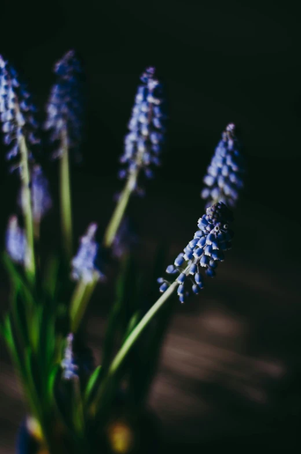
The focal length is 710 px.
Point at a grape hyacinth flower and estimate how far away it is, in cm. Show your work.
Position in the image: (65, 132)
Endpoints: (65, 260), (67, 52)
Size in the image = √((67 − 65)² + (260 − 52)²) = 208 px
True size ≈ 8.2 cm
Distance = focal length × true size ÷ size in the image = 710 × 8.2 ÷ 208 = 28.0 cm
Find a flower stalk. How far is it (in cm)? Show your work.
Position in the image: (26, 209)
Endpoints: (16, 108), (32, 281)
Size in the image = √((32 − 16)² + (281 − 108)²) = 174 px
True size ≈ 6.8 cm
Distance = focal length × true size ÷ size in the image = 710 × 6.8 ÷ 174 = 27.7 cm
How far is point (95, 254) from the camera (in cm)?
27.8
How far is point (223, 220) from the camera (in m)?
0.226
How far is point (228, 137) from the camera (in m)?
0.251
